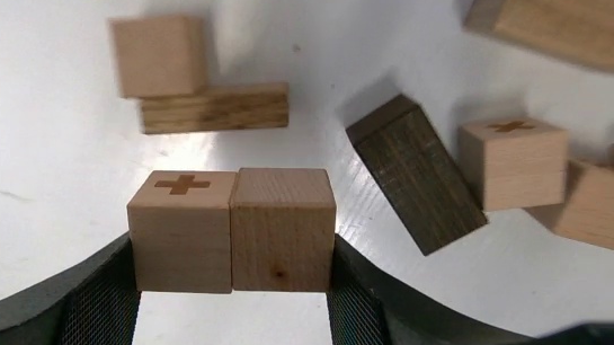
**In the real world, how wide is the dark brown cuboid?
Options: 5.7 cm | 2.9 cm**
2.9 cm

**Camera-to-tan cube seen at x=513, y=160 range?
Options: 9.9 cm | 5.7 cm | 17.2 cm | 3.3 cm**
17.2 cm

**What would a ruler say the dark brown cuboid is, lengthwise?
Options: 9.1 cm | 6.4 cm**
6.4 cm

